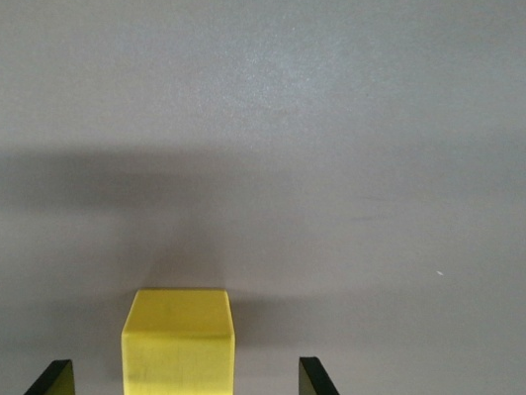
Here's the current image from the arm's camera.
How far left/right must the TCP travel to sit in line with the yellow block?
From here, 4 millimetres left.
Gripper vs the yellow block in the camera picture: move up or move down to point straight at it?
Camera frame says up.
